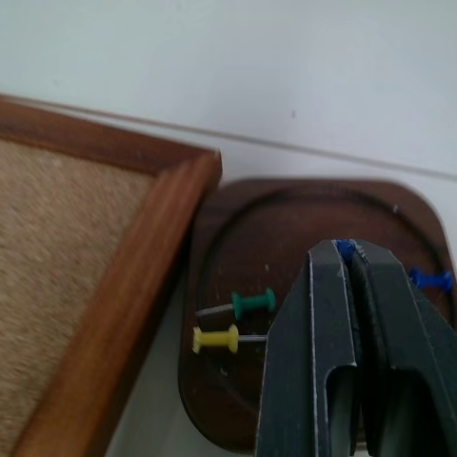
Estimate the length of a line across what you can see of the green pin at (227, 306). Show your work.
Physical size ≈ 2.3 cm
Endpoints: (201, 309), (275, 301)
Size in pixels = sqrt((275 - 201)^2 + (309 - 301)^2) = 74 px
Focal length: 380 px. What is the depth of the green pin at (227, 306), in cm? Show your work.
Distance = focal length * physical size / size in pixels = 380 * 2.3 / 74 = 11.8 cm
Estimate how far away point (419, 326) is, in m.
0.062
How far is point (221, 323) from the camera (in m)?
0.115
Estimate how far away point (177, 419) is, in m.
0.107
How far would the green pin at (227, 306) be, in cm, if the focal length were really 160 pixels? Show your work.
Distance = focal length * physical size / size in pixels = 160 * 2.3 / 74 = 5.0 cm
